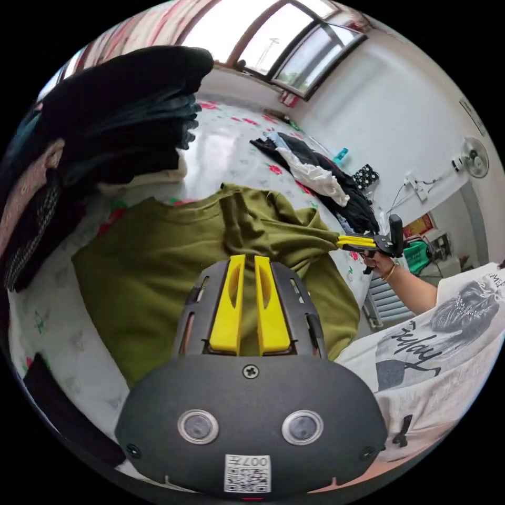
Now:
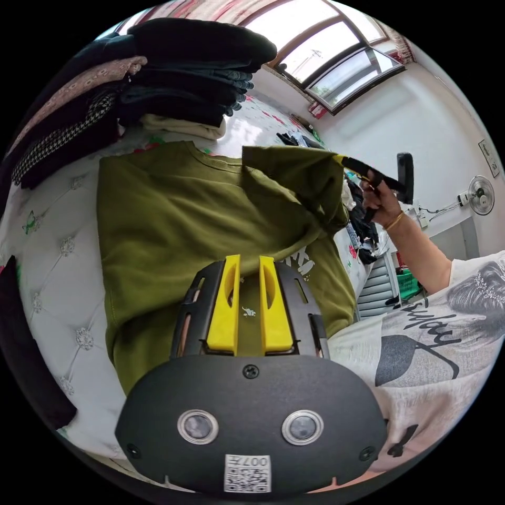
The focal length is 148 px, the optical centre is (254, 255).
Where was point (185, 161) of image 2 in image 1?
[152, 226]
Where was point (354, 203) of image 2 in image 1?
[348, 197]
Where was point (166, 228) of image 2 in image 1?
[152, 320]
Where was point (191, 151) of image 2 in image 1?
[154, 211]
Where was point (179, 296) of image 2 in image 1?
hidden
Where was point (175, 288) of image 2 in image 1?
hidden
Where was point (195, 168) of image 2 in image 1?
[163, 232]
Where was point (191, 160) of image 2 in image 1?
[157, 222]
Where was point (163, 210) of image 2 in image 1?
[143, 303]
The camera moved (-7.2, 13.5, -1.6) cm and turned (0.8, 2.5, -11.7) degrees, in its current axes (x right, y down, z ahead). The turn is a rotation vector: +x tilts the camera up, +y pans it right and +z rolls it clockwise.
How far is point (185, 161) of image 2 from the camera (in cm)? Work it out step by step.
Match in image 1: (152, 226)
Lens distortion: too large to triangulate
Depth ≈ 33.9 cm
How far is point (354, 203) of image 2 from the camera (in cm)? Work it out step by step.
Match in image 1: (348, 197)
Lens distortion: too large to triangulate
Depth ≈ 95.3 cm
